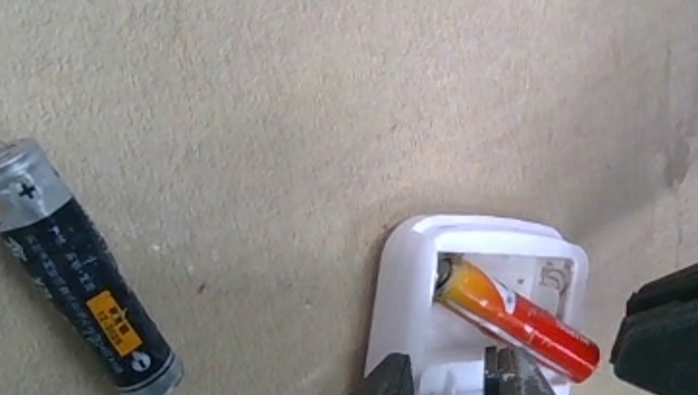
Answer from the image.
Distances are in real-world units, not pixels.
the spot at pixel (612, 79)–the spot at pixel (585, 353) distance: 76mm
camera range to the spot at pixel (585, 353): 174mm
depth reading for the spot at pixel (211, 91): 140mm
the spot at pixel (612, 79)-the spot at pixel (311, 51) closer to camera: the spot at pixel (311, 51)
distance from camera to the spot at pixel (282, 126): 149mm
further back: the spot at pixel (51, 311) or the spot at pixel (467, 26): the spot at pixel (467, 26)
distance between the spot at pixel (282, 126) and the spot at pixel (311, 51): 15mm
